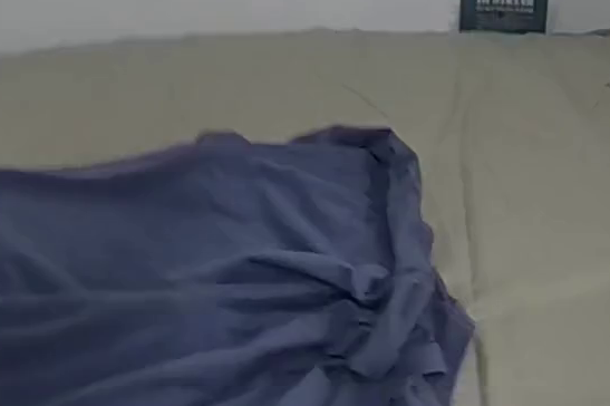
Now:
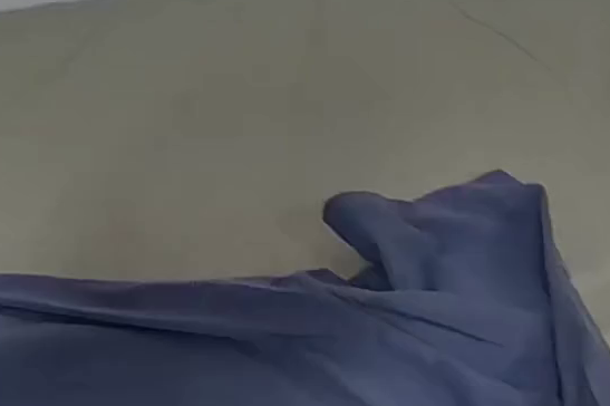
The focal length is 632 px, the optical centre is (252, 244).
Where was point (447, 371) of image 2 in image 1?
[260, 369]
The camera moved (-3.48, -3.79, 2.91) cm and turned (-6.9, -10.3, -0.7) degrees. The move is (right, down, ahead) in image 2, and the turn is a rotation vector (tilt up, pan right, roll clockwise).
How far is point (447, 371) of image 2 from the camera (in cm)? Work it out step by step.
Same point in image 1: (260, 369)
Lens distortion: too large to triangulate
Estimated depth ≈ 30.9 cm
